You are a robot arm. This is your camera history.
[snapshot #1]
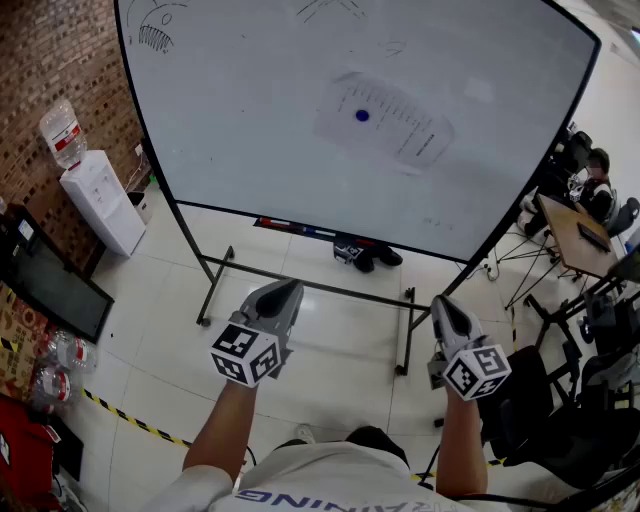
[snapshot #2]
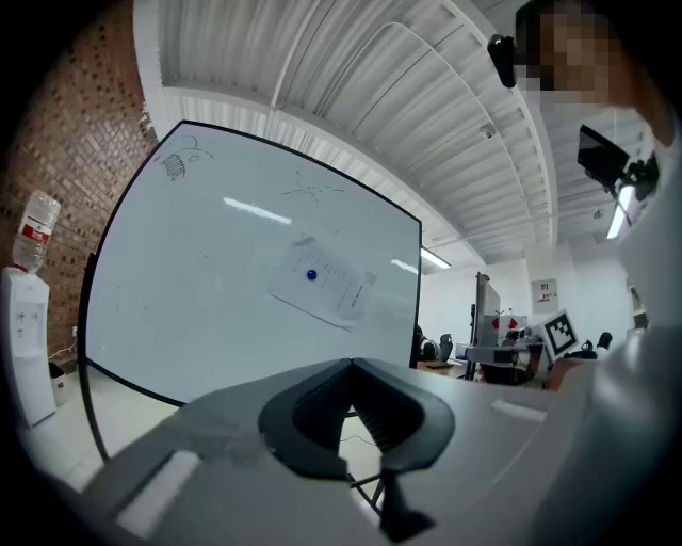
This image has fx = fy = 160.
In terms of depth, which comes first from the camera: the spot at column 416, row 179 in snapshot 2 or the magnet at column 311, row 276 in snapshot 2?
The magnet at column 311, row 276 in snapshot 2, I think.

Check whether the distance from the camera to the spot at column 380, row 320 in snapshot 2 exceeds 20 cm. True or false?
true

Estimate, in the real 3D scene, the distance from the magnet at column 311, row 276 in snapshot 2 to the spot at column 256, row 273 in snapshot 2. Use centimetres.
Roughly 15.6 cm in a straight line.

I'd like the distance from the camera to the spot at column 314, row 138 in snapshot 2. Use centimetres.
It's 130.6 cm away.

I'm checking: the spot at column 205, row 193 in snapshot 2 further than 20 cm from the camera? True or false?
true

